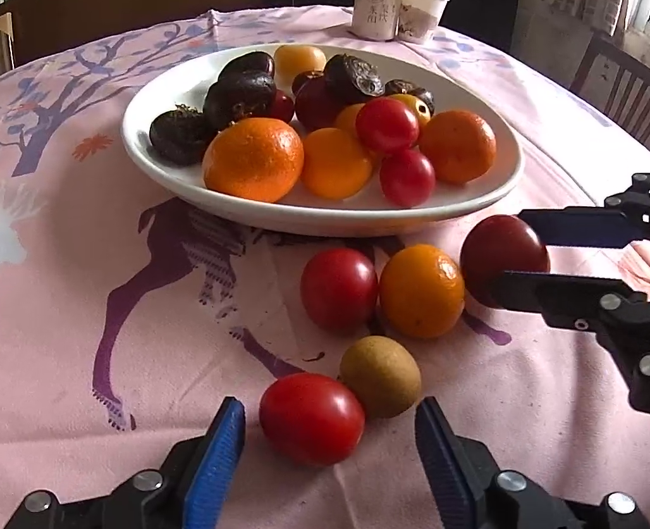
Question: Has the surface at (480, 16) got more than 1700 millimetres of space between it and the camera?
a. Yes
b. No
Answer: b

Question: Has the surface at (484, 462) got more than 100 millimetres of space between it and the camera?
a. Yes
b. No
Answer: b

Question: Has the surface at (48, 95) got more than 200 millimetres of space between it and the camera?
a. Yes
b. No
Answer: a

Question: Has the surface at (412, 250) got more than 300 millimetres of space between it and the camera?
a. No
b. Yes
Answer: a

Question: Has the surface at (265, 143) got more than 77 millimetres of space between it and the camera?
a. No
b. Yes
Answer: b

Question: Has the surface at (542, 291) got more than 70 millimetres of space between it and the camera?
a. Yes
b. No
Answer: a

